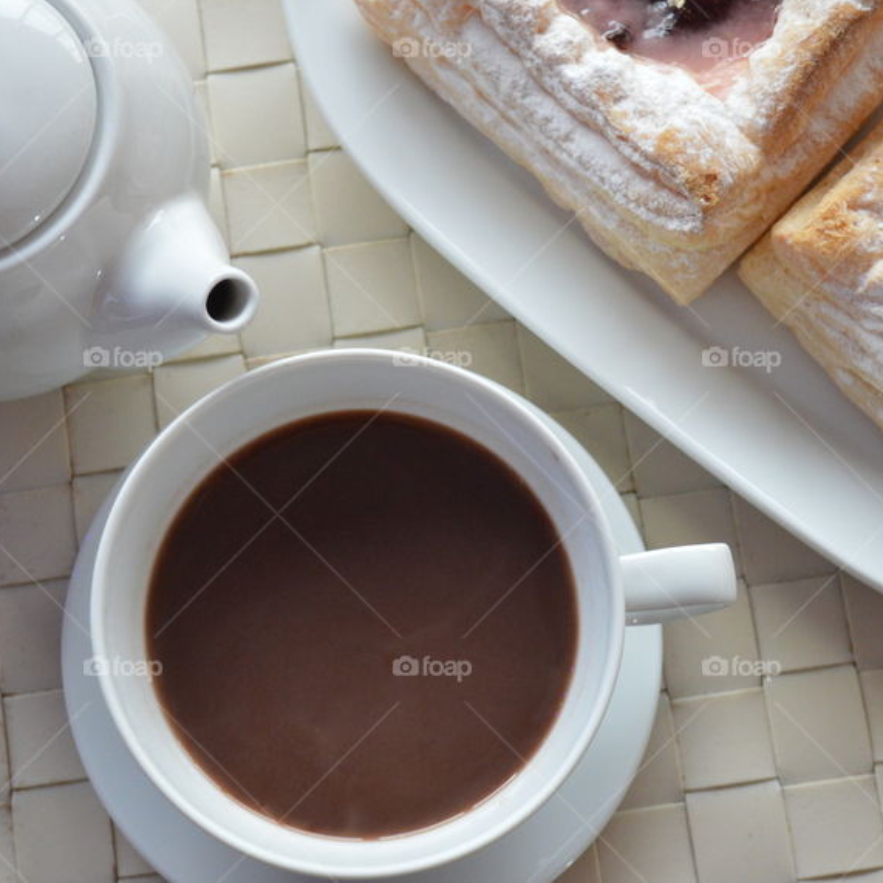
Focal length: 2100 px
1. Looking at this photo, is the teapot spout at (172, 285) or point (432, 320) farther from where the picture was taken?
The farther one is point (432, 320).
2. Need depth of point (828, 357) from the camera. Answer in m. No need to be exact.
Roughly 0.49 m from the viewpoint.
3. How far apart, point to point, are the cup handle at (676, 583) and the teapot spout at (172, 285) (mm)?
Close to 116 mm.
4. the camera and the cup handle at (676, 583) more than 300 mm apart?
Yes.
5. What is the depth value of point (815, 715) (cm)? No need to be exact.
That's 49 cm.
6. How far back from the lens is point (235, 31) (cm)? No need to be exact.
51 cm or so.
